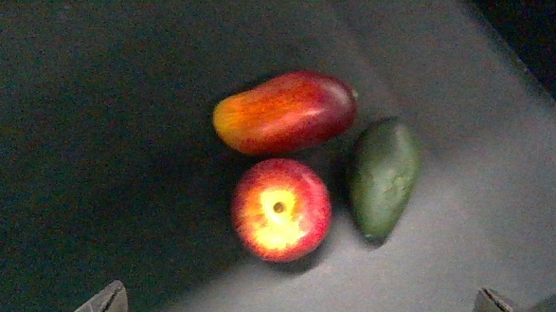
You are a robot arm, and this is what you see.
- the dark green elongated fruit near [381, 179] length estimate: 9 centimetres
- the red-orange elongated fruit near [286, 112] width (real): 6 centimetres
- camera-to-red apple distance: 30 centimetres
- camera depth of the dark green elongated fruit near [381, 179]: 32 centimetres
